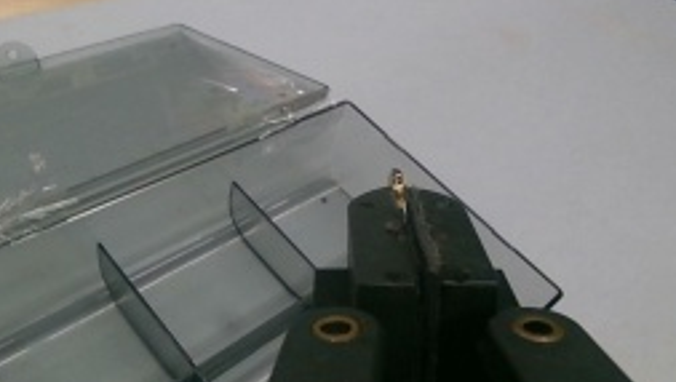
What is the distance between the camera and the spot at <538, 228>?
=> Approx. 30.4 cm
Tell me how much more distant the spot at <263, 201> is than the spot at <567, 364>.
=> Approx. 19.6 cm
Estimate the distance that separates the spot at <297, 369> and the spot at <14, 118>.
=> Approx. 24.0 cm
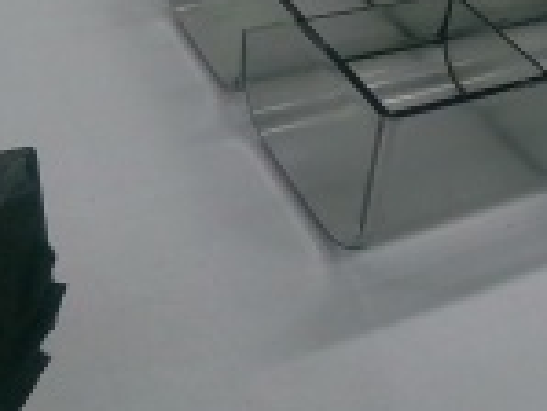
What is the distance between the camera and the spot at <200, 192>?
=> Approx. 19.0 cm
Tell me how much more distant the spot at <526, 42> is than the spot at <317, 368>.
=> Approx. 7.4 cm
Estimate the distance that separates the spot at <317, 368> and the spot at <523, 299>.
=> Approx. 4.9 cm
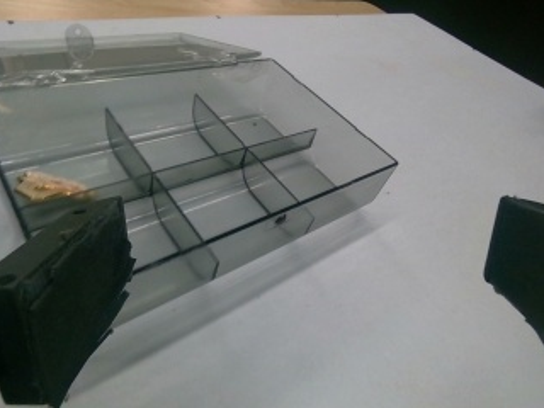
What is the distance between the camera and the spot at <199, 21>?
=> Approx. 39.7 cm
Tell me how much more distant the spot at <449, 194> is than the spot at <160, 116>.
=> Approx. 4.7 cm
Estimate the distance that separates the spot at <541, 371> and the spot at <327, 106>.
=> Approx. 19.0 cm
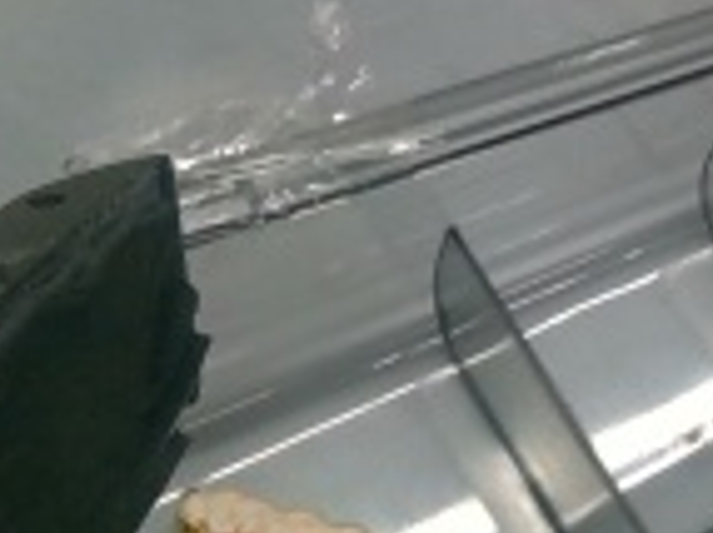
What is the distance between the camera and the spot at <535, 510>?
=> Approx. 17.1 cm
Tell me how much more distant the spot at <560, 12> is than the spot at <401, 122>.
=> Approx. 2.9 cm
Estimate the distance that separates the spot at <565, 67> and the spot at <466, 47>.
=> Approx. 1.9 cm
